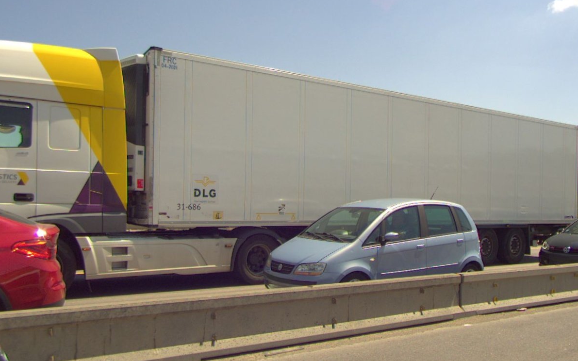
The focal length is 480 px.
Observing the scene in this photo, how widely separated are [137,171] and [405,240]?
15.1ft

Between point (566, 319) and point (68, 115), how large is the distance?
7774mm

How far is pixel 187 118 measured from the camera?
8.33 m

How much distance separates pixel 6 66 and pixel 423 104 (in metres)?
8.72

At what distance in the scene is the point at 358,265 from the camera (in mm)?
6629

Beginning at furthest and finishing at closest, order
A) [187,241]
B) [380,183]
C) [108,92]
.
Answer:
[380,183]
[187,241]
[108,92]

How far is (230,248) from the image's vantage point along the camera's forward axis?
28.7 feet

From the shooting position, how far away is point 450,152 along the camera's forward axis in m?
12.1

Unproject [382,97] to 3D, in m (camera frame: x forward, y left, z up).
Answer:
(10.86, -2.08, 1.77)

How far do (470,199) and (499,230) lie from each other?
1.93 meters

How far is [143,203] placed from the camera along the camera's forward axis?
337 inches

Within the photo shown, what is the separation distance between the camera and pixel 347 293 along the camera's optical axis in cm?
559

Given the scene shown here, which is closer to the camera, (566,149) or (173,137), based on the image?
(173,137)

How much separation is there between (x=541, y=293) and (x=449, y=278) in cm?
224

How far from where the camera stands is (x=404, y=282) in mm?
6093

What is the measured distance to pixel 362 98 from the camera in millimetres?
10577

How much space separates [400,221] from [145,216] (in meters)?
4.31

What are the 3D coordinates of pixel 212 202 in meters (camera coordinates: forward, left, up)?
(8.56, 1.39, -0.38)

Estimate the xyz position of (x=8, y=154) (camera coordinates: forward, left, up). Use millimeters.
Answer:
(6914, 4126, 368)

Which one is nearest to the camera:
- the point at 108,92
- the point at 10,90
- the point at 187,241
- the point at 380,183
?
the point at 10,90

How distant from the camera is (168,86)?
817 cm

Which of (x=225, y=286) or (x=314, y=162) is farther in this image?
(x=314, y=162)
